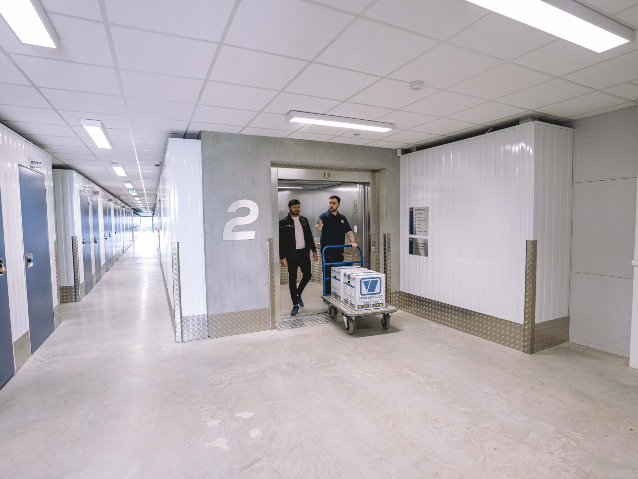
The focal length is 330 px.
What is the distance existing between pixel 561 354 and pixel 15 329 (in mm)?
6696

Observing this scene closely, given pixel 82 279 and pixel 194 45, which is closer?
pixel 194 45

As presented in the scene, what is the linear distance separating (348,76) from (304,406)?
3.04m

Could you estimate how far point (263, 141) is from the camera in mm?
5192

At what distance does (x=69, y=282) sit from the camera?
7449mm

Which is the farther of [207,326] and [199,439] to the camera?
[207,326]

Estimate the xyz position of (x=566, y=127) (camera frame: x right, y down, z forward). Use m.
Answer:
(3.34, -1.51, 4.44)

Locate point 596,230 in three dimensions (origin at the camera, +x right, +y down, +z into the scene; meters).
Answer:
(3.64, -0.12, 4.32)

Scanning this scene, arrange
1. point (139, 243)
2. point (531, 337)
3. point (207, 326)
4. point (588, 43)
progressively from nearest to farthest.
point (588, 43)
point (531, 337)
point (207, 326)
point (139, 243)

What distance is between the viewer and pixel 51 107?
377 cm

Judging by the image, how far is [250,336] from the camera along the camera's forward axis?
505 cm

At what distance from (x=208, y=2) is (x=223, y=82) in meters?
1.17

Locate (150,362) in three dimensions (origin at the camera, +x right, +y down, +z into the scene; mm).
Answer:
(-2071, 1514, 4150)

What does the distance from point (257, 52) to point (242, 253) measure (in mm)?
3112

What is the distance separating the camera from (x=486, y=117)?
4.26 metres

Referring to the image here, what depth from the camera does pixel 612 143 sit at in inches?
162

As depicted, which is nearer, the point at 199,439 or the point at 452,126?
the point at 199,439

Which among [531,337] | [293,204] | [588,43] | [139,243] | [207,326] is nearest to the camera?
[588,43]

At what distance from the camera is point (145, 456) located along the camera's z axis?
2446 millimetres

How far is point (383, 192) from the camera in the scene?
6.23 metres

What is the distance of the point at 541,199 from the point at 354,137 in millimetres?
2734

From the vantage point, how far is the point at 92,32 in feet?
7.53

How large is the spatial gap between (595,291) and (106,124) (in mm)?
6820
